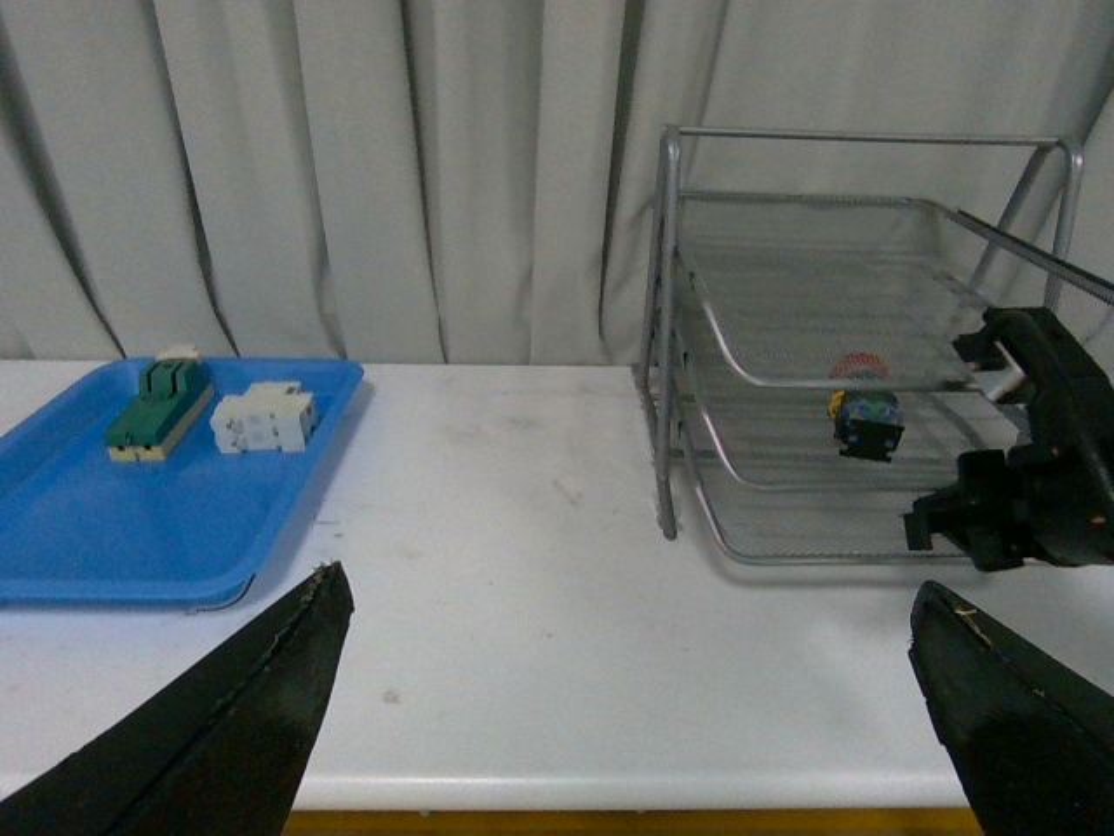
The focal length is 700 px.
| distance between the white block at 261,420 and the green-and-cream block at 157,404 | 4.2in |
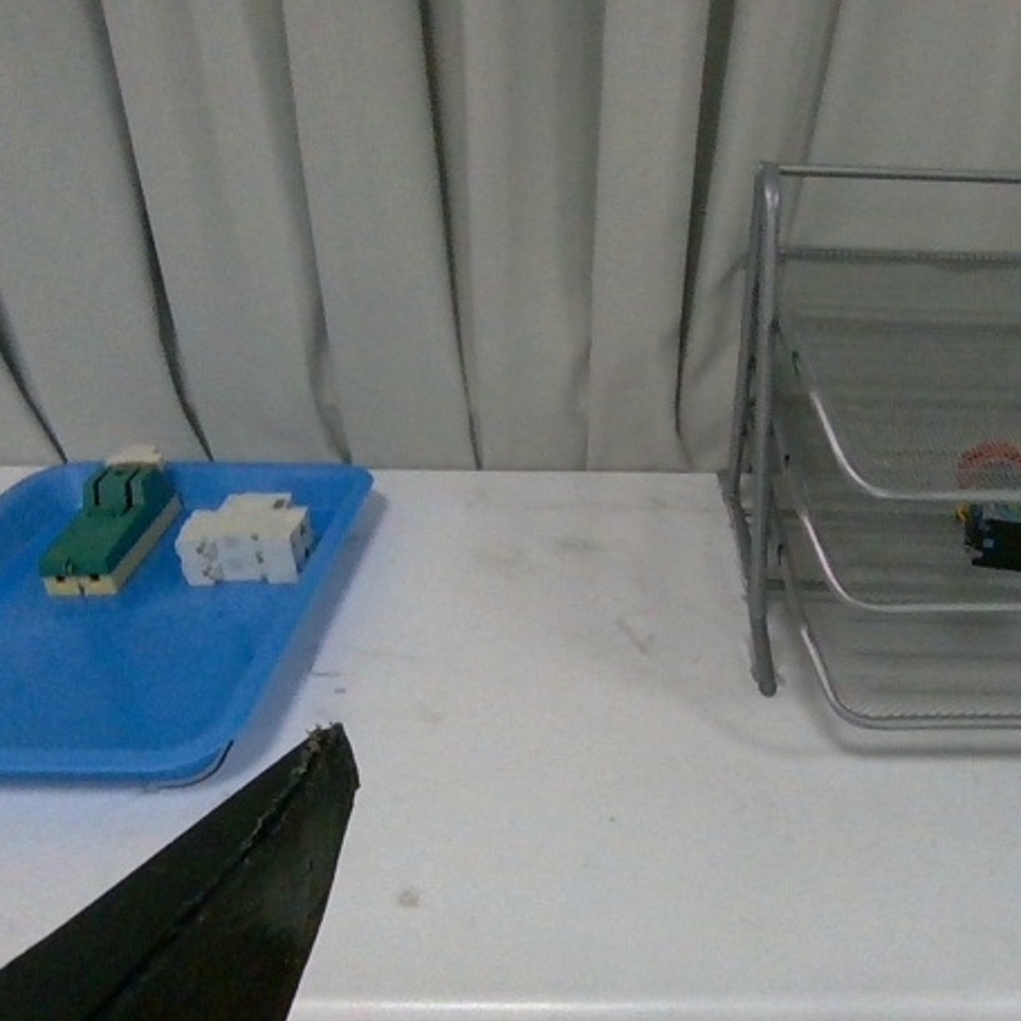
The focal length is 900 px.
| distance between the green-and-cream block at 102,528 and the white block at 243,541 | 4.3in |
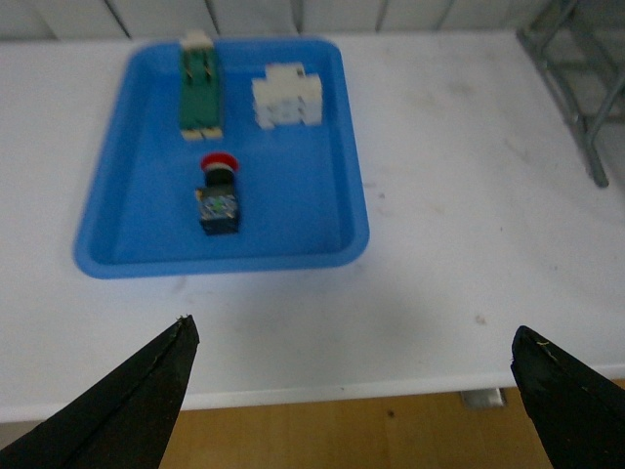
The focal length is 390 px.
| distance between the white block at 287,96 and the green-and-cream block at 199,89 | 3.9in |
